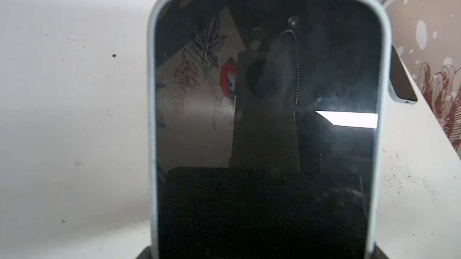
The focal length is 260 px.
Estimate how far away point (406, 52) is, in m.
0.66
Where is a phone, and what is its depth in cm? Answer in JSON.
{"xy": [268, 66], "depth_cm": 7.8}
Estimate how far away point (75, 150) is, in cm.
23.0
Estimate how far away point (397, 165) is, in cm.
42.3
